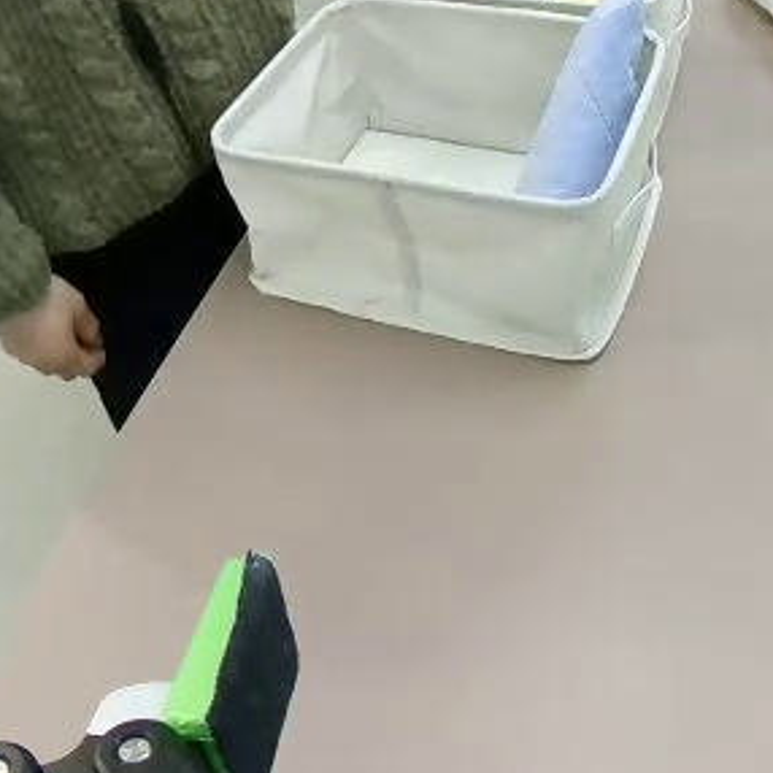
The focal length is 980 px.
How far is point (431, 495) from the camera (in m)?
0.600
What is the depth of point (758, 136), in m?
0.827
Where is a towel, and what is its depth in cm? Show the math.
Location: (593, 104)
Endpoints: (560, 77), (633, 106)
Span in pixels = sqrt((633 - 560)**2 + (106 - 77)**2) = 79 px
Actual span ~ 5.4 cm
Depth = focal length * actual span / span in pixels = 980 * 5.4 / 79 = 67.0 cm
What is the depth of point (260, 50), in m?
0.834
